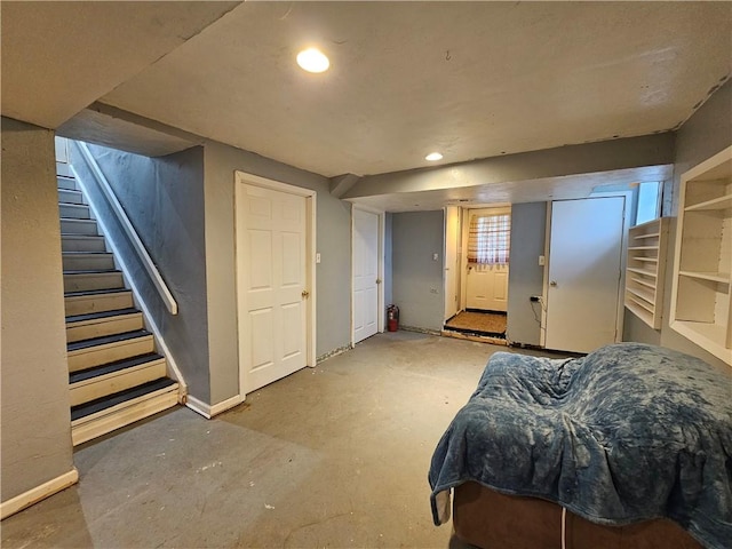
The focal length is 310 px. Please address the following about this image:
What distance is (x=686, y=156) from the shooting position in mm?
1996

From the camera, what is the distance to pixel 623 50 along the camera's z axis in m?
1.32

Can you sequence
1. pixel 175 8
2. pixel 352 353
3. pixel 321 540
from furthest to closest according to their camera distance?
pixel 352 353
pixel 321 540
pixel 175 8

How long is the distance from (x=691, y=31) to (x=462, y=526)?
88.8 inches

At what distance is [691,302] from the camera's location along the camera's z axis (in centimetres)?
182

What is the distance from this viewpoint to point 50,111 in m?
1.46

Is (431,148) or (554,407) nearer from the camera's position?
(554,407)

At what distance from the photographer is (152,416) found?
249 cm

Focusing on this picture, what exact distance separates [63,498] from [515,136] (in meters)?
3.66

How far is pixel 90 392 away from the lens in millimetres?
2328

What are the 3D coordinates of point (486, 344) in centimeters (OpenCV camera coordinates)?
(175, 102, 443)

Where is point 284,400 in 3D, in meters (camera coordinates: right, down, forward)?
(-0.75, 1.16, 2.79)

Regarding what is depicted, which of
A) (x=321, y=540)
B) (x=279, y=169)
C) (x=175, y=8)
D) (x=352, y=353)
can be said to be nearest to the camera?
(x=175, y=8)

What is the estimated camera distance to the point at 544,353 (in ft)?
13.1

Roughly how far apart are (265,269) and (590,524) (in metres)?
2.80

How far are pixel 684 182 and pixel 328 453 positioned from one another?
2.82 m

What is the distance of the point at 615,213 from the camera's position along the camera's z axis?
11.7 feet

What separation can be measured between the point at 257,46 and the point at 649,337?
3.58 m

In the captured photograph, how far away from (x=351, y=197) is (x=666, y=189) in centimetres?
294

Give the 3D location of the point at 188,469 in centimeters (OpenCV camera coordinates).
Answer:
(-111, 122, 190)

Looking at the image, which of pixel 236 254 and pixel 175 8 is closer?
pixel 175 8

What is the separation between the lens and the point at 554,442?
1.21 m

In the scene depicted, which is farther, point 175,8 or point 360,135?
point 360,135
